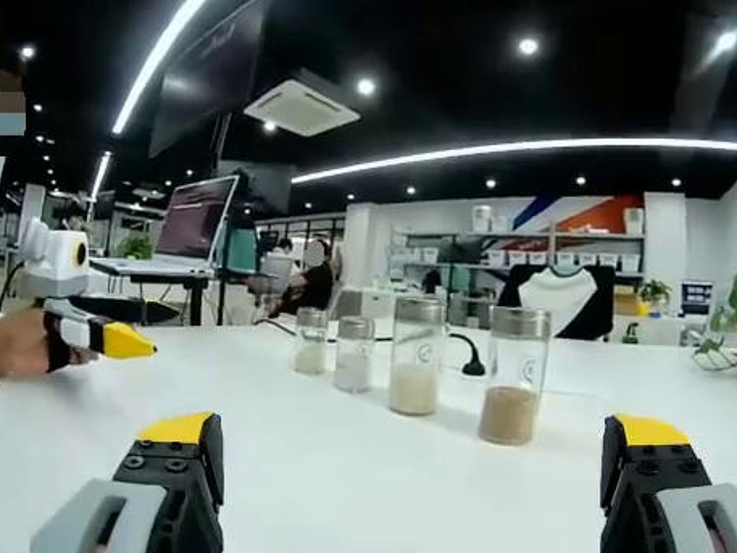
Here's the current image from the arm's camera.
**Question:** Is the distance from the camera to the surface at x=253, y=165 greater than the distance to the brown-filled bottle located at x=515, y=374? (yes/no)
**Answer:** yes

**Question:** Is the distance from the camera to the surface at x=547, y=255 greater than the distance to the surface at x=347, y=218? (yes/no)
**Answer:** no

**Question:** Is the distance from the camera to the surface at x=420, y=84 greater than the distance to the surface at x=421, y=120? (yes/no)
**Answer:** no

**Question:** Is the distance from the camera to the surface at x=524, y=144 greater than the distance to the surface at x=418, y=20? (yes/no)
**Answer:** yes

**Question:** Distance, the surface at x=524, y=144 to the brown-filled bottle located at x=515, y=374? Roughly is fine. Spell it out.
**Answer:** three hundred eighty-eight centimetres

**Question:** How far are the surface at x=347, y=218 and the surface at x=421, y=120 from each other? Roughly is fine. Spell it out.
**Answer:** two hundred fifty-eight centimetres

